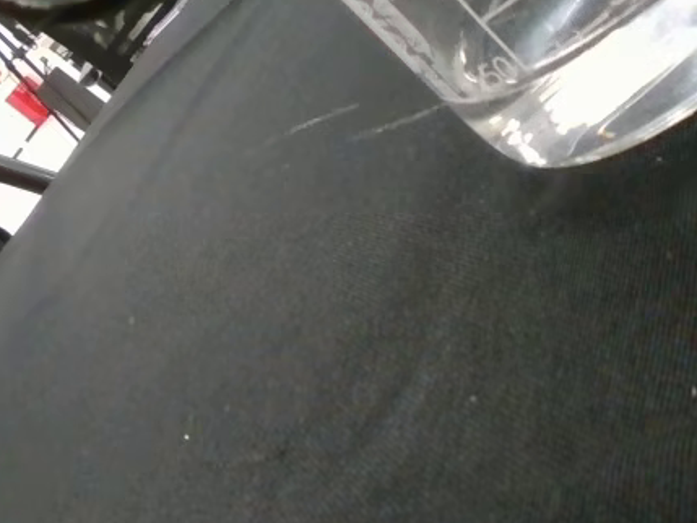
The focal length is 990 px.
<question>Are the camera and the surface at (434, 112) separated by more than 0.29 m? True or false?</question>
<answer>False</answer>
